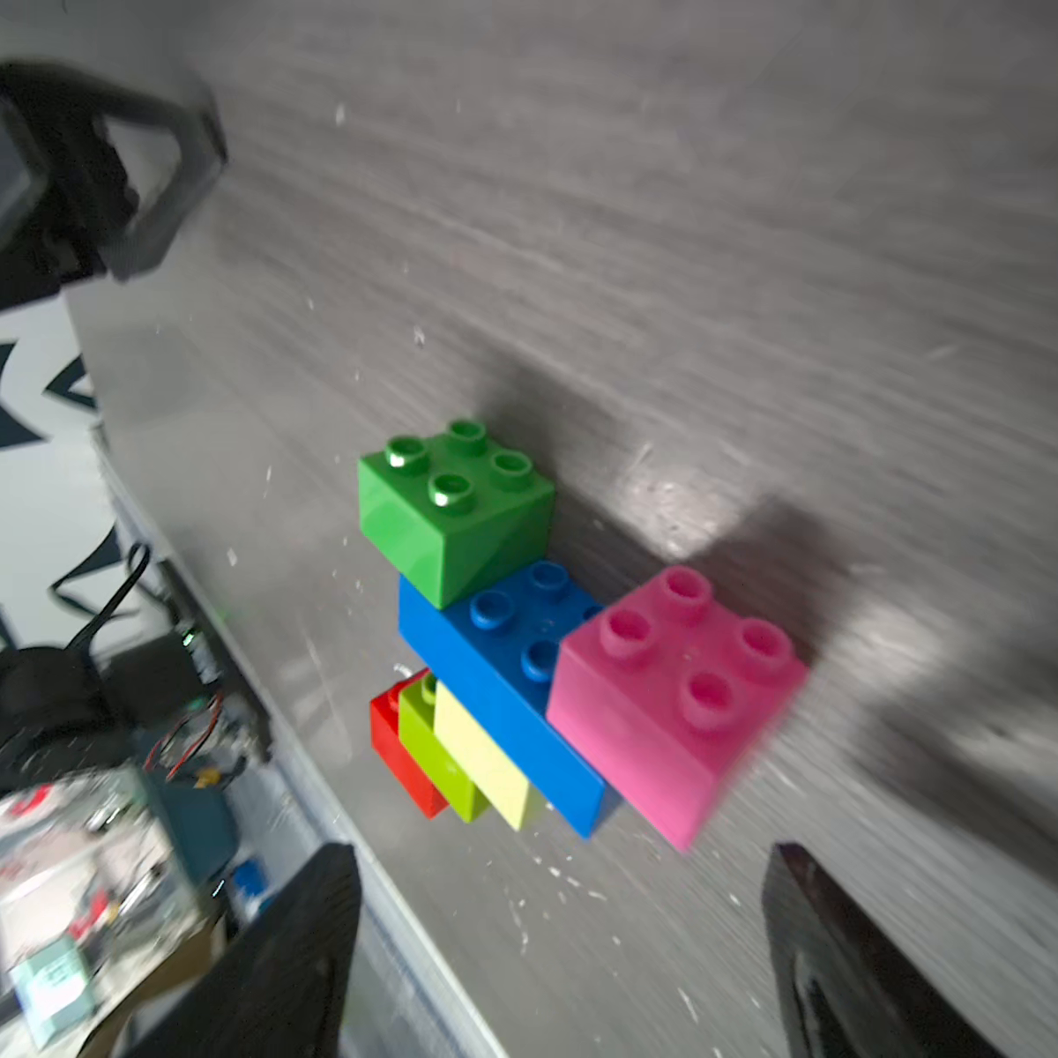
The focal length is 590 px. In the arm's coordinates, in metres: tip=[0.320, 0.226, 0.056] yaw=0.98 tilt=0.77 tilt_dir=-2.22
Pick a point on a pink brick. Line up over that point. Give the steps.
Pink brick: at (678, 677)
Going straight down, the gripper lands at: (731, 727)
Offset right in the image ≈ 0.001 m
Offset up in the image ≈ 0.025 m
Image right, in the arm's axes = (cos(yaw), sin(yaw)) = (cos(0.98), sin(0.98)) = (0.557, 0.830)
Image up, in the arm's axes = (-sin(yaw), cos(yaw)) = (-0.830, 0.557)
Move = offset right × image right + offset up × image up = 0.001 × (0.557, 0.830) + 0.025 × (-0.830, 0.557) = (-0.020, 0.015) m
New position = tip + move = (0.320, 0.226) + (-0.020, 0.015) = (0.300, 0.241) m
Distance to move = √((-0.020)² + 0.015²) = 0.025 m
Lined up before moving (within 0.02 m)? 0.025 ≥ 0.02, so no
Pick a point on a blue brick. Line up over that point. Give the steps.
Blue brick: at (484, 641)
Going straight down, the gripper lands at: (731, 727)
Offset right in the image ≈ -0.041 m
Offset up in the image ≈ 0.016 m
Image right, in the arm's axes = (cos(yaw), sin(yaw)) = (cos(0.98), sin(0.98)) = (0.557, 0.830)
Image up, in the arm's axes = (-sin(yaw), cos(yaw)) = (-0.830, 0.557)
Move = offset right × image right + offset up × image up = -0.041 × (0.557, 0.830) + 0.016 × (-0.830, 0.557) = (-0.036, -0.025) m
New position = tip + move = (0.320, 0.226) + (-0.036, -0.025) = (0.284, 0.201) m
Distance to move = √((-0.036)² + (-0.025)²) = 0.044 m
Lined up before moving (within 0.02 m)? 0.044 ≥ 0.02, so no
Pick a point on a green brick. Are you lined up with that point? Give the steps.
Green brick: at (455, 497)
Going straight down, the gripper lands at: (731, 727)
Offset right in the image ≈ -0.052 m
Offset up in the image ≈ 0.041 m
Image right, in the arm's axes = (cos(yaw), sin(yaw)) = (cos(0.98), sin(0.98)) = (0.557, 0.830)
Image up, in the arm's axes = (-sin(yaw), cos(yaw)) = (-0.830, 0.557)
Move = offset right × image right + offset up × image up = -0.052 × (0.557, 0.830) + 0.041 × (-0.830, 0.557) = (-0.063, -0.020) m
New position = tip + move = (0.320, 0.226) + (-0.063, -0.020) = (0.257, 0.206) m
Distance to move = √((-0.063)² + (-0.020)²) = 0.066 m
Lined up (within 0.02 m)? 0.066 ≥ 0.02, so no
